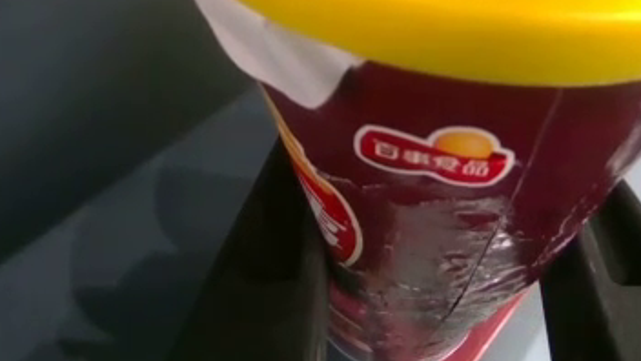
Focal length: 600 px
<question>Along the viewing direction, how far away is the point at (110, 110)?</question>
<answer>277 millimeters</answer>
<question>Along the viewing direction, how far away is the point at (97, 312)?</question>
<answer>229 millimeters</answer>
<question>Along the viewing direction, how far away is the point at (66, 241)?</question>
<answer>242 millimeters</answer>
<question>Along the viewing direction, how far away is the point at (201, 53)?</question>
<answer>303 millimeters</answer>
